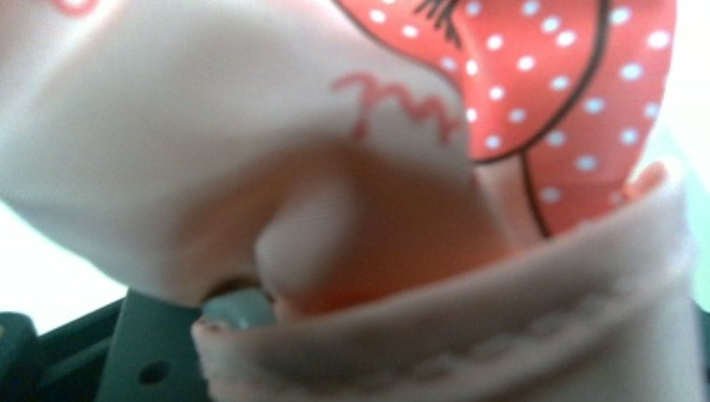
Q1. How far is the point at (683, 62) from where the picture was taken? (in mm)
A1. 256 mm or so.

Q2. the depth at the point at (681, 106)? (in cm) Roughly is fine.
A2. Close to 25 cm.

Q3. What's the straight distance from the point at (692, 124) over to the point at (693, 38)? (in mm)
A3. 69 mm or so.

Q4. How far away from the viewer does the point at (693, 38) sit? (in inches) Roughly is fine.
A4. Close to 10 in.

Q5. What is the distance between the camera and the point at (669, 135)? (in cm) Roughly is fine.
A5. I'd estimate 24 cm.

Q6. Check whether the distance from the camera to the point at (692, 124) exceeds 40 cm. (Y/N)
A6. N

